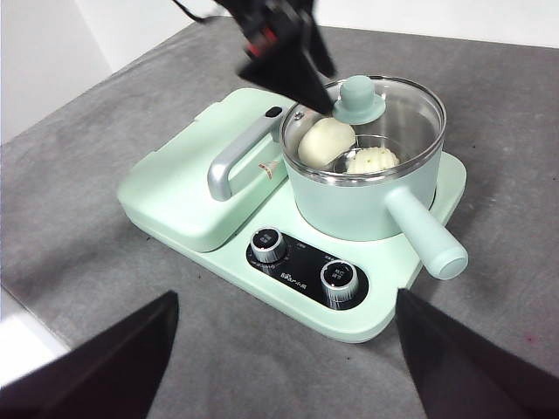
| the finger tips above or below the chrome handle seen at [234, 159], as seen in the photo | below |
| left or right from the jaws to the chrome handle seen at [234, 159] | left |
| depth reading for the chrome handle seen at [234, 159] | 41.7 centimetres |
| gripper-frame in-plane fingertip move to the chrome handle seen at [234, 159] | left 5.5 centimetres / down 3.0 centimetres |
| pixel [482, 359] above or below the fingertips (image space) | below |
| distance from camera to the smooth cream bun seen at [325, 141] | 41.2 centimetres |
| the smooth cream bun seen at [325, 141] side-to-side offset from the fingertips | right 4.0 centimetres |
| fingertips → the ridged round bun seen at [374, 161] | 27.7 centimetres |
